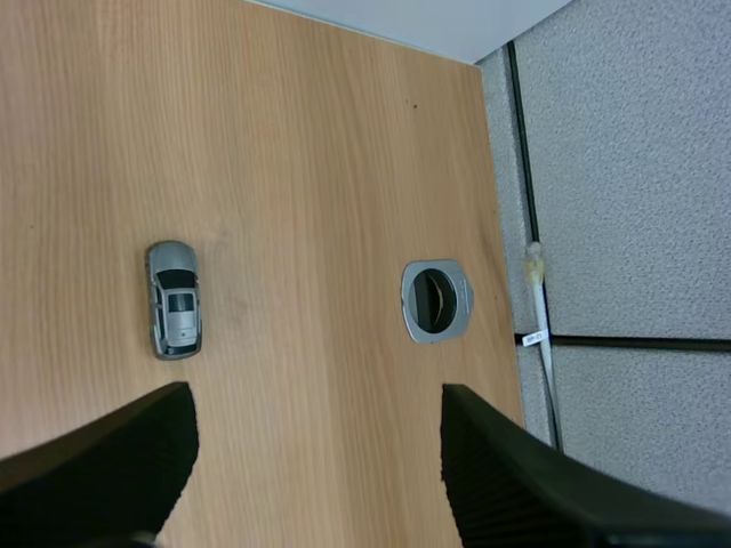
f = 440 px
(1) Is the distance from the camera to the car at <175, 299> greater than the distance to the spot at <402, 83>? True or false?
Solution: false
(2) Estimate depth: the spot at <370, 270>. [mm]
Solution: About 345 mm from the camera.
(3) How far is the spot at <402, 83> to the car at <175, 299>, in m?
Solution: roughly 0.263 m
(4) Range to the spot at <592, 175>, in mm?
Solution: That's 362 mm.
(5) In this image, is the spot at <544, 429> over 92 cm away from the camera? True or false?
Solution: false
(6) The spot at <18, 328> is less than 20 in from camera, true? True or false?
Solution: true
